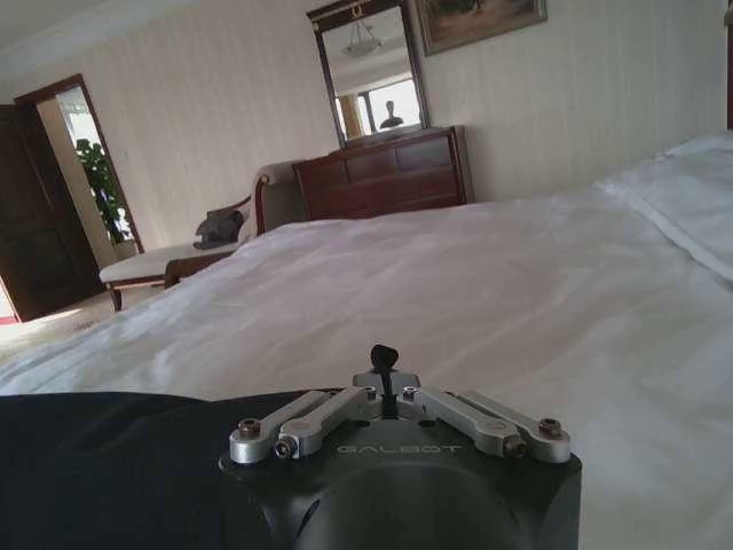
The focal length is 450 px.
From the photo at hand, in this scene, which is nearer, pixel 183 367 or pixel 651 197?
pixel 183 367

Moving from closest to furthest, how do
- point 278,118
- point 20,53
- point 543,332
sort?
point 543,332 < point 278,118 < point 20,53

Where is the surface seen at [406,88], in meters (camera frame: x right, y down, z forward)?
(0.327, -1.364, 3.214)

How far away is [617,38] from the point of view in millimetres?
2754

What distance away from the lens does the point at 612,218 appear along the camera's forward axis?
859 millimetres

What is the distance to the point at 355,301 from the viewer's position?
0.704 m

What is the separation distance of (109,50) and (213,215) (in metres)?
1.839

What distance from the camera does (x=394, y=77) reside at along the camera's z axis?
3.209m

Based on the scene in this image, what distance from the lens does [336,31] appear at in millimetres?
3214

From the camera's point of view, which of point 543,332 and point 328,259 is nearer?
point 543,332

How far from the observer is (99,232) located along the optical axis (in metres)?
4.942

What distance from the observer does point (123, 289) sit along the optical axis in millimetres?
3821

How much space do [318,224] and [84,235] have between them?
14.172 ft

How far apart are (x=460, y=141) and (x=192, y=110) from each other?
2347 millimetres

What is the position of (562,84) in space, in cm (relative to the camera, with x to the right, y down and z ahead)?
(133.2, -127.8, 292.6)

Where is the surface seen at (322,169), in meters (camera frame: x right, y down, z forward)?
(-0.266, -0.762, 3.127)

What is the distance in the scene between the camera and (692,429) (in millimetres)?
312

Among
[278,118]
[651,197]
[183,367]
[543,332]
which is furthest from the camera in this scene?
[278,118]

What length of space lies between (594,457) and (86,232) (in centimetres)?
554.6

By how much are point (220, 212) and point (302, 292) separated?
318.6cm

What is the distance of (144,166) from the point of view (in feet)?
13.762

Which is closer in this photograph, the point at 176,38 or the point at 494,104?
the point at 494,104

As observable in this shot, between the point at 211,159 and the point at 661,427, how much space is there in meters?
4.101
